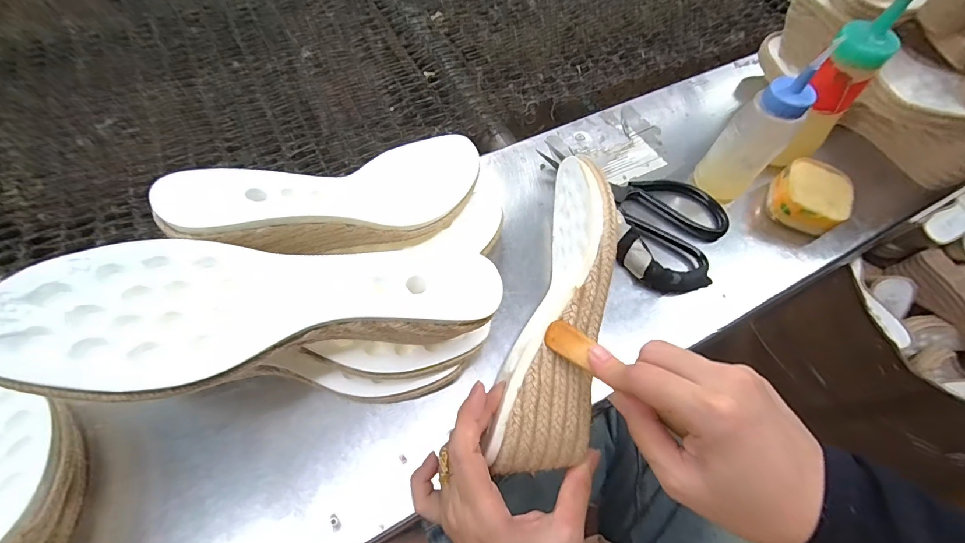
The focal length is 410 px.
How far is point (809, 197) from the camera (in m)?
0.38
